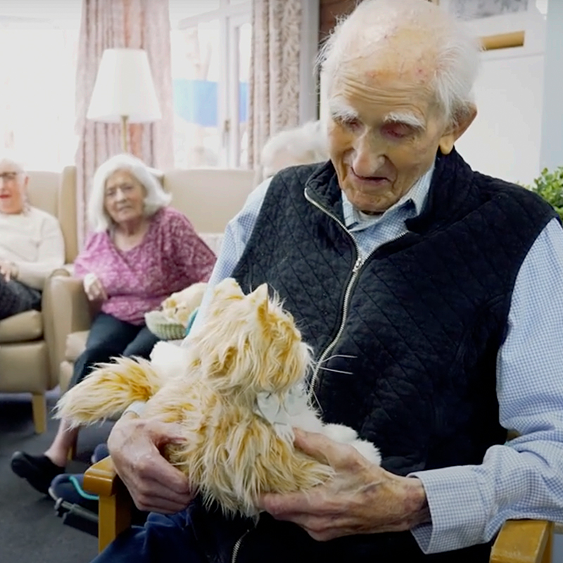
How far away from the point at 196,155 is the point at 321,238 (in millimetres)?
4029

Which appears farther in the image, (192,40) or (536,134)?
(192,40)

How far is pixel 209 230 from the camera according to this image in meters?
3.52

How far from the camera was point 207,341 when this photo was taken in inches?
30.7

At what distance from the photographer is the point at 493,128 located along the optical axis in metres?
2.40

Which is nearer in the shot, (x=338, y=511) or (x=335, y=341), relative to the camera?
(x=338, y=511)

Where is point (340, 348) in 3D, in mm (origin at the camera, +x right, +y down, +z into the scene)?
(90, 100, 1045)

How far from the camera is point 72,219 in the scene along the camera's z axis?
11.8ft

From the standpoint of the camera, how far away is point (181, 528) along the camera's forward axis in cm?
108

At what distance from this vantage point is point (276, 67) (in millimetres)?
4133

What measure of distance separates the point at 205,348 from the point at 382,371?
0.36 meters

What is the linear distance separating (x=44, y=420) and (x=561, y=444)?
252 centimetres

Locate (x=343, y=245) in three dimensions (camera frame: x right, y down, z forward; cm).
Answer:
(10, -6, 114)

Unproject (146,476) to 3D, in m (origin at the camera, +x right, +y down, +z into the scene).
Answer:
(-0.18, 0.26, 0.92)

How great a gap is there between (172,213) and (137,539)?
6.70ft

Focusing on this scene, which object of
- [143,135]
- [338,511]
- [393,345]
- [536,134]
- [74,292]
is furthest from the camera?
[143,135]

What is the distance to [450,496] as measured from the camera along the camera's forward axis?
91cm

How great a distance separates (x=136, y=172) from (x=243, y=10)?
2074mm

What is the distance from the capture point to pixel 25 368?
2977 mm

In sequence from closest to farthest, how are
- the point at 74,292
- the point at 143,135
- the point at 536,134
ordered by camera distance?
the point at 536,134, the point at 74,292, the point at 143,135

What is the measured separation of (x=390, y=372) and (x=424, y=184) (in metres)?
0.32

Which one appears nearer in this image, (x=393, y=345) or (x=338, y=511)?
(x=338, y=511)

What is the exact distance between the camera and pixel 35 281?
312cm
